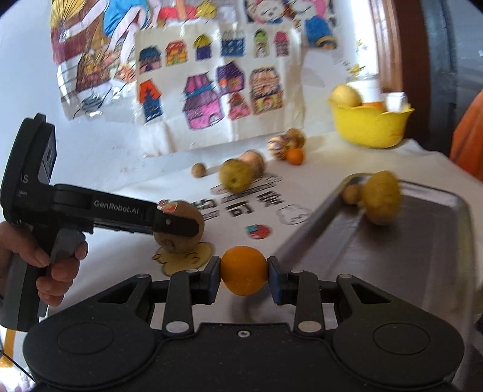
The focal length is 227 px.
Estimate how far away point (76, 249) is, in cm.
16.4
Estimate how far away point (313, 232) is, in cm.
23.8
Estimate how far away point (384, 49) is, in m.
0.382
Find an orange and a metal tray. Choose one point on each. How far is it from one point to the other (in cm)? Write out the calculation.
Orange: pixel (243, 270), depth ≈ 12.4 cm
Metal tray: pixel (423, 241), depth ≈ 19.2 cm
Offset across the image ≈ 20.1 cm
Depth offset = 19.2 - 12.4 = 6.8 cm
Distance = √(offset across the image² + depth offset²) = √(20.1² + 6.8²) = 21.2 cm
